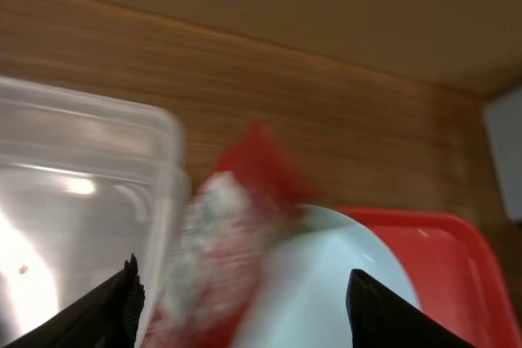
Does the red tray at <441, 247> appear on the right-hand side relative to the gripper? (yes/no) yes
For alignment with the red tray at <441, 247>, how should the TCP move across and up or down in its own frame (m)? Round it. right: 0.20 and down: 0.13
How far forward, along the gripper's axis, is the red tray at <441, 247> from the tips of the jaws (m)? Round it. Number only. 0.18
